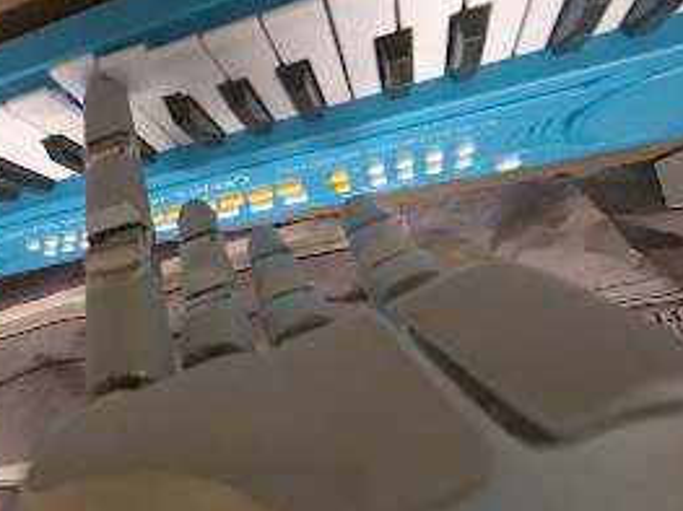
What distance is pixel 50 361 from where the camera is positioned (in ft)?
2.041

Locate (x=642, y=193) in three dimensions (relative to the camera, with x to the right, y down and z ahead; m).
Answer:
(0.275, -0.060, 0.684)

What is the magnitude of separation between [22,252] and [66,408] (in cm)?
39.1

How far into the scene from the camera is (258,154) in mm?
221

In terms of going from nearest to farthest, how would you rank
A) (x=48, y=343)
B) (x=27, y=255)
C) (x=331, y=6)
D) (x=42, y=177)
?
(x=331, y=6) < (x=42, y=177) < (x=27, y=255) < (x=48, y=343)

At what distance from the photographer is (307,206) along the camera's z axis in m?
0.282

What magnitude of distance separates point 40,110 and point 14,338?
0.529m

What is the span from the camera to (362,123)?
0.216 meters

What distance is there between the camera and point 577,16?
18.8 centimetres

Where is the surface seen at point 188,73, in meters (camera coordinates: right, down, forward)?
(-0.046, -0.051, 0.167)

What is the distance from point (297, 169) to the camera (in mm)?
241

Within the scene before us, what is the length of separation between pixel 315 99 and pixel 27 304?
1.729 feet

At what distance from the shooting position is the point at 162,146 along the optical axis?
21.2 centimetres

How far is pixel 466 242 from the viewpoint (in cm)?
67.1

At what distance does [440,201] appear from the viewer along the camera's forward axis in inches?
26.52

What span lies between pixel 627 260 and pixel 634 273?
0.012 meters

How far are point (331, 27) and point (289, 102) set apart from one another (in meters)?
0.042

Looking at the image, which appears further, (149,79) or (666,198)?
(666,198)

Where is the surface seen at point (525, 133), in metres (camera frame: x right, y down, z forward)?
(0.066, -0.044, 0.253)

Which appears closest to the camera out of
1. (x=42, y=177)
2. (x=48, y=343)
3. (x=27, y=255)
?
(x=42, y=177)

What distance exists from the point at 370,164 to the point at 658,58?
0.303ft

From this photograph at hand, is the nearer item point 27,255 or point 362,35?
point 362,35
